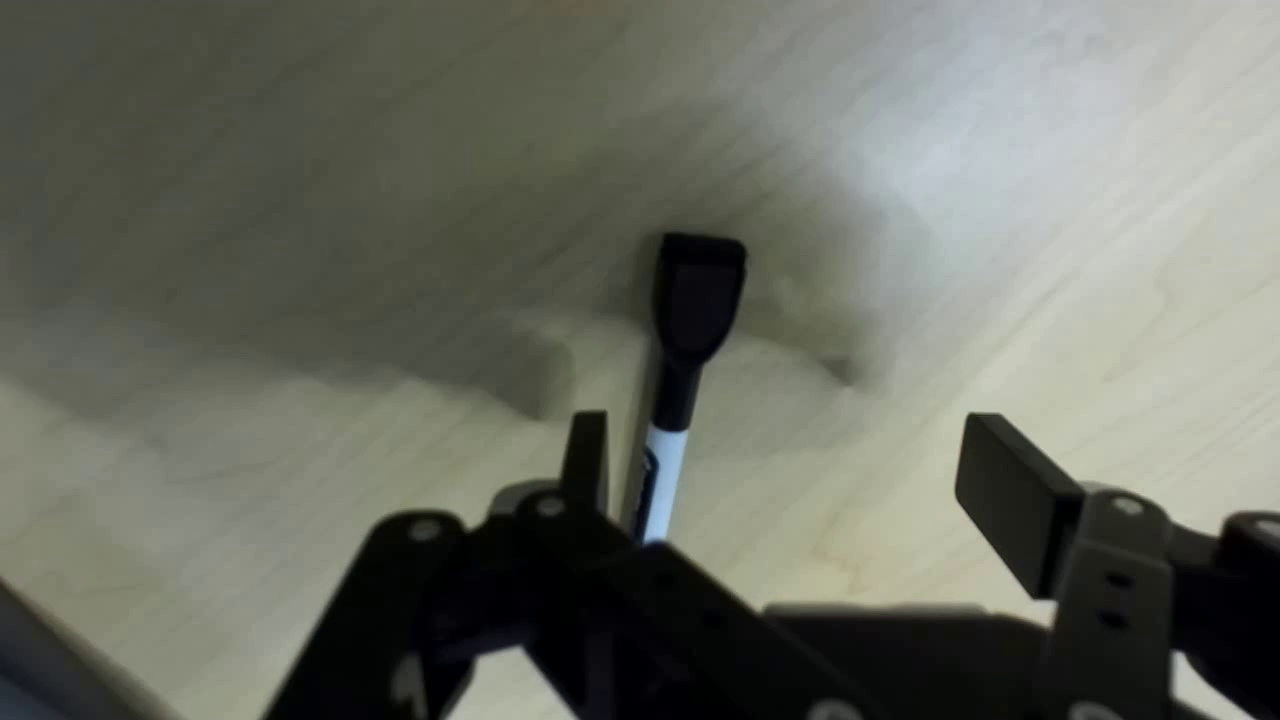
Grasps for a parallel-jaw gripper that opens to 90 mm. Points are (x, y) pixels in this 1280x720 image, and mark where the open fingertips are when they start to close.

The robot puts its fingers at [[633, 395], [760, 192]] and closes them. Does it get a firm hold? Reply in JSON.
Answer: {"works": false, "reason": "slips"}

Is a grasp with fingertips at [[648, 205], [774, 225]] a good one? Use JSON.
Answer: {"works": false, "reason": "slips"}

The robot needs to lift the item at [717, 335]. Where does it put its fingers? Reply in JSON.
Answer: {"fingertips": [[592, 421], [741, 415]]}

